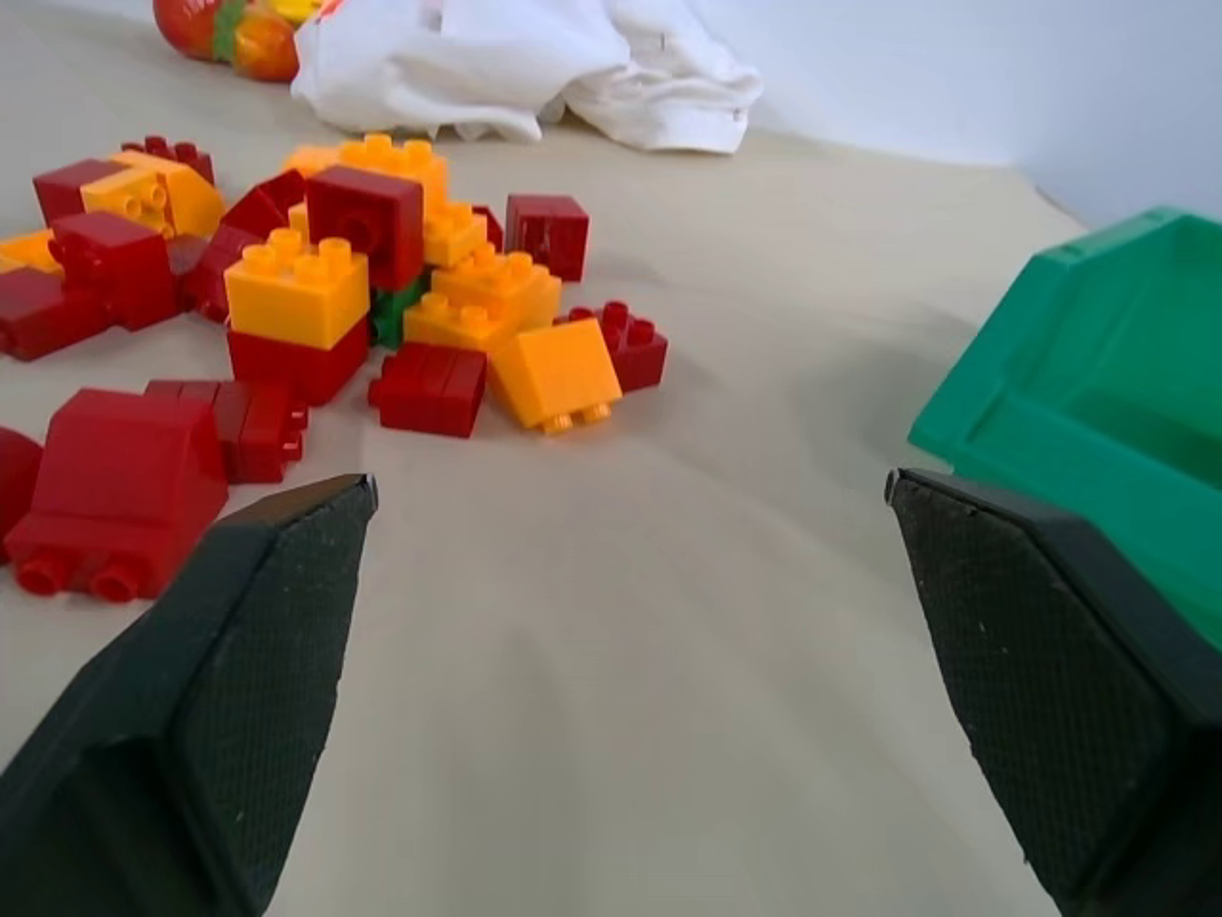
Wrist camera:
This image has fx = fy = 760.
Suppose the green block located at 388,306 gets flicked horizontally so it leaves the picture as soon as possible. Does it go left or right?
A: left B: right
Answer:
A
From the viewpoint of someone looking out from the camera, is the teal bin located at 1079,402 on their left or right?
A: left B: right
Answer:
B
